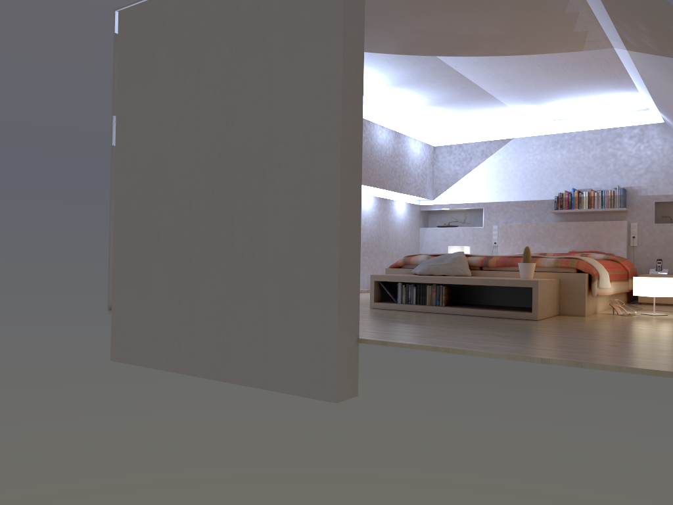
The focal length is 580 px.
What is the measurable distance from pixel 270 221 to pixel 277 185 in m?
0.21

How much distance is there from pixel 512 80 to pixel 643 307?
273 cm

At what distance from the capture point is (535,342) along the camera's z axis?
3.21m

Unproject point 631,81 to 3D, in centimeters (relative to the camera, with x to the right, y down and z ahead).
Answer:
(313, -181, 617)

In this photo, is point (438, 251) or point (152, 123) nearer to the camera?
point (152, 123)

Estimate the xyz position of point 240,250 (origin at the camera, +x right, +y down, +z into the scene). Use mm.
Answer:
(-583, -10, 3526)

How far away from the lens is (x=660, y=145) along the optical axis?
7.22 meters

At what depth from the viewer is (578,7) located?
4423 mm

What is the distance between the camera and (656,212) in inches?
293

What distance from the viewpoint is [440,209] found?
8.89 m

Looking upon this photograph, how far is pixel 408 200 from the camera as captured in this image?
28.7 ft

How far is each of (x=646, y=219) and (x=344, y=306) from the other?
5.69 meters

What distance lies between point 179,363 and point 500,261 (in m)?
3.03

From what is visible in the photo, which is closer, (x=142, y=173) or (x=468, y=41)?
(x=142, y=173)

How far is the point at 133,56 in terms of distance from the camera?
4.16 meters

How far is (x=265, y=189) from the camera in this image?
3.42 m

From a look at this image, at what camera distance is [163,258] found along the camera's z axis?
3928 mm

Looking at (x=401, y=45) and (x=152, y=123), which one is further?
(x=401, y=45)

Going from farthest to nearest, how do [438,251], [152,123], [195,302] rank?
[438,251]
[152,123]
[195,302]

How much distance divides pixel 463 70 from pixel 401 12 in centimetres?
158

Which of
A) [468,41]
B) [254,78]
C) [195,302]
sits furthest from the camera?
[468,41]

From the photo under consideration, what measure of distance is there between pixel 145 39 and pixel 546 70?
3.91 metres

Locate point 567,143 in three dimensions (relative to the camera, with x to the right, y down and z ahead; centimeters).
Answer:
(311, -147, 785)
